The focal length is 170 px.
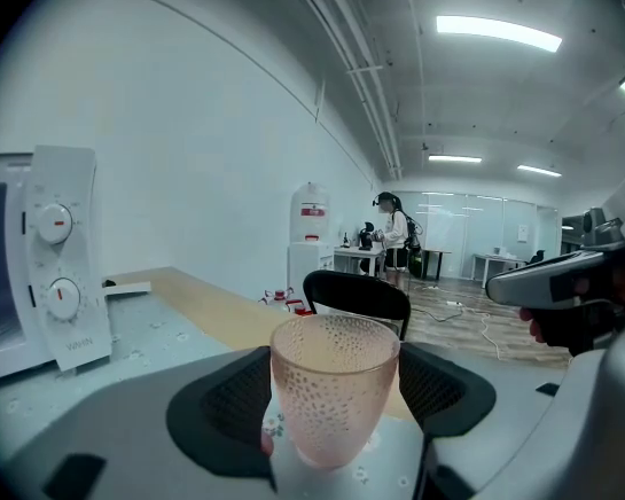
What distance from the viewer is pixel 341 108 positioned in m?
2.04

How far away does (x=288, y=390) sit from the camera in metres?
0.07

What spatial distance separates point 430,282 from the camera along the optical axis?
3264 mm

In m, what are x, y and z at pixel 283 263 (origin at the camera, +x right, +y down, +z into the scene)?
(-0.234, 0.106, 1.406)

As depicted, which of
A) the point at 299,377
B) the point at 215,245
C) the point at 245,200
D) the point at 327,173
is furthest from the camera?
the point at 327,173

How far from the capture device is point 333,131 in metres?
1.92

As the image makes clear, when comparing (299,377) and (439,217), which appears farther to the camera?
(439,217)

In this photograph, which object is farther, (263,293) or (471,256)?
(471,256)

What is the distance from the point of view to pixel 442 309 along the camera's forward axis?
1929 millimetres

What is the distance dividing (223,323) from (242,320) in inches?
1.44

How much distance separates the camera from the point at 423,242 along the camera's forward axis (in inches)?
165.69

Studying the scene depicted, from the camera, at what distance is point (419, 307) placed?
2031mm

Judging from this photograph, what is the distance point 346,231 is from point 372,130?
9.235ft

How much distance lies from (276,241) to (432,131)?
4629mm

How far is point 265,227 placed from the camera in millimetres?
1213

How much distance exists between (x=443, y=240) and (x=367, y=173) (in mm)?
2807

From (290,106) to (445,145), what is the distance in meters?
4.54

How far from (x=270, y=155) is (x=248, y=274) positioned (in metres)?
0.84

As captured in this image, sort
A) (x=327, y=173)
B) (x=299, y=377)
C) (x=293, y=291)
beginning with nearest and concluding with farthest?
(x=299, y=377) < (x=293, y=291) < (x=327, y=173)

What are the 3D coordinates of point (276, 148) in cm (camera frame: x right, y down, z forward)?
(-27.7, -76.0, 121.3)

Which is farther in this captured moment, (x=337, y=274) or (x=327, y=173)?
(x=327, y=173)

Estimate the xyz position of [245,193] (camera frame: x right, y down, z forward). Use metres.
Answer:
(-0.416, -0.354, 1.046)

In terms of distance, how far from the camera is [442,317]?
1.70 meters
